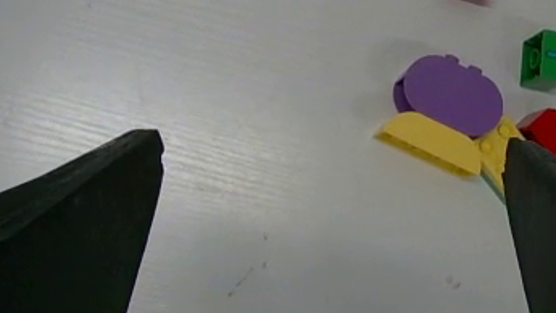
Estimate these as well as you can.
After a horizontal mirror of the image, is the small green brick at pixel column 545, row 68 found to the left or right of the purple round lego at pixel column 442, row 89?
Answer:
left
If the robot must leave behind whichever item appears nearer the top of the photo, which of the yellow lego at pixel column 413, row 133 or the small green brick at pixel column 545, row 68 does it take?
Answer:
the yellow lego
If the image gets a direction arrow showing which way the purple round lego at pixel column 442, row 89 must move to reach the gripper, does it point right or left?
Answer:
left
